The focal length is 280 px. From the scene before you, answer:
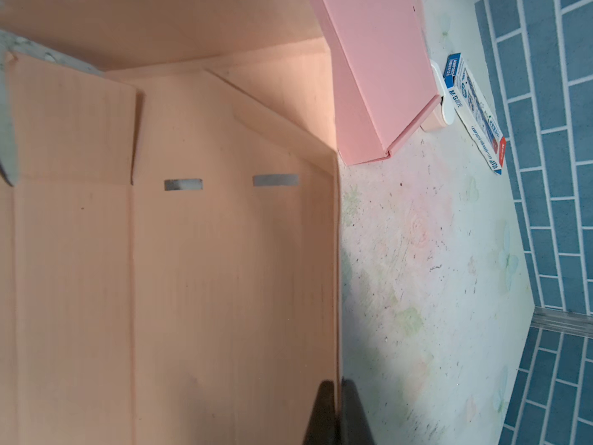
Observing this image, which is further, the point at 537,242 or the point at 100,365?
the point at 537,242

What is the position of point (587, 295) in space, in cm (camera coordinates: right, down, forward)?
(62.6, 14.6, 52.7)

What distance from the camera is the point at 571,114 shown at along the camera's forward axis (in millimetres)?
402

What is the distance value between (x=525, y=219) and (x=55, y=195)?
2.308 feet

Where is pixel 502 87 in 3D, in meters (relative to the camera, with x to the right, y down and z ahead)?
(0.353, -0.216, 0.448)

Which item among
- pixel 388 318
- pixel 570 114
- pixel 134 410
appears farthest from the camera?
pixel 570 114

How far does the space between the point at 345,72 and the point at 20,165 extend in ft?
0.548

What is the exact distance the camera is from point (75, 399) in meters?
0.130

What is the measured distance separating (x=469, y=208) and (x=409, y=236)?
0.162m

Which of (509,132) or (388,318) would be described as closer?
(388,318)

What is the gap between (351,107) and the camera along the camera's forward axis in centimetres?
19.9

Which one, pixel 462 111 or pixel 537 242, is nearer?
pixel 462 111

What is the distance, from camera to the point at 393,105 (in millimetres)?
208

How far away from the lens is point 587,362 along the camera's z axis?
51.0 cm

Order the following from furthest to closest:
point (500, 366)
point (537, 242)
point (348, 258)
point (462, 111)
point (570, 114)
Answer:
point (537, 242)
point (500, 366)
point (570, 114)
point (462, 111)
point (348, 258)

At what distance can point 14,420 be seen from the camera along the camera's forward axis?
0.117 m

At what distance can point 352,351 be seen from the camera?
0.775 ft

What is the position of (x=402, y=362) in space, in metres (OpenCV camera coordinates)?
(0.111, 0.136, 0.279)

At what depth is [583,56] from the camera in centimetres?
36.2

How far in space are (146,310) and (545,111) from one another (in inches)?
23.39

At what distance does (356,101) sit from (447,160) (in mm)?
214

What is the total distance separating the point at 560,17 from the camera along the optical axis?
360mm

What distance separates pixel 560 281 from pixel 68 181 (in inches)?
31.92
